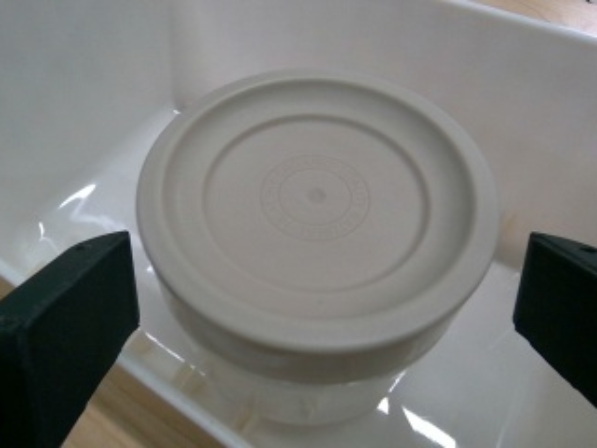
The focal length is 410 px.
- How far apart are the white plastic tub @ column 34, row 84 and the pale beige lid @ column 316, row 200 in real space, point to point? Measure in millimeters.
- Around 136 mm.
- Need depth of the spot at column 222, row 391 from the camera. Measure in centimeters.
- Looks like 14.7 cm.
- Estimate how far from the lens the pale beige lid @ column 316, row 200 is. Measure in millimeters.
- 94 mm.
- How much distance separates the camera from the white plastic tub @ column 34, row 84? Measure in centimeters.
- I'd say 15.7 cm.
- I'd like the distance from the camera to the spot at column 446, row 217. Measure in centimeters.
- It's 8.8 cm away.
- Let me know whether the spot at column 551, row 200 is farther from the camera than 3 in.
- yes
